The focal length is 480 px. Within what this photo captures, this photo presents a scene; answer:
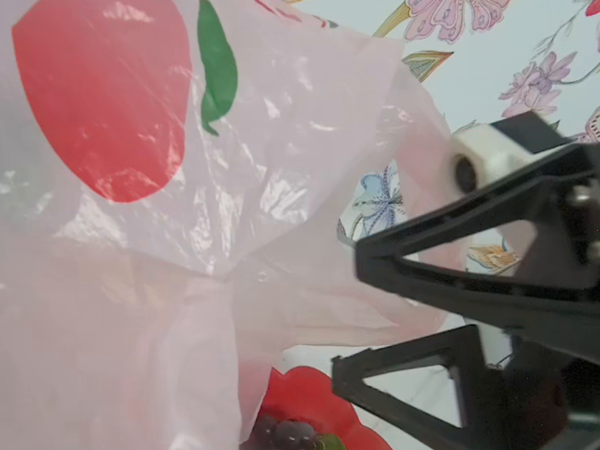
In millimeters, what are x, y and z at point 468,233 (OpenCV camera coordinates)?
(55, 4, 173)

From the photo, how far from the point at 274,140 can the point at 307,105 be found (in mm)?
16

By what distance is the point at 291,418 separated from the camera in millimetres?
357

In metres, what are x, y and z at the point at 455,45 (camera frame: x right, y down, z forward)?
(0.158, -0.173, 0.567)

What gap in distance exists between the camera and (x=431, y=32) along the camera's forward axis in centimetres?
55.1

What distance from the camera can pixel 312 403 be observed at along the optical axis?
1.223 ft

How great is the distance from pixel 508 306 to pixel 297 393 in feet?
0.815

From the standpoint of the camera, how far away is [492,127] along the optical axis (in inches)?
9.65

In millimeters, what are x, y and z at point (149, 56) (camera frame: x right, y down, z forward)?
(-36, -37, 115)

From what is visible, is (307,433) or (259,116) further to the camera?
(307,433)

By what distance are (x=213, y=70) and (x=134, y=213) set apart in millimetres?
40

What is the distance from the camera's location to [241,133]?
126mm

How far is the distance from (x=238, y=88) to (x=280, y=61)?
1.7 cm

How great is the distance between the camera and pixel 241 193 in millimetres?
123

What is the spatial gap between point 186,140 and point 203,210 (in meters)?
0.016

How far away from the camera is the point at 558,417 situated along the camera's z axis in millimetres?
181

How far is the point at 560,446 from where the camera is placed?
0.184 meters

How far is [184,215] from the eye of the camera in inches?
4.46

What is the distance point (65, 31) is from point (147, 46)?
0.018 metres
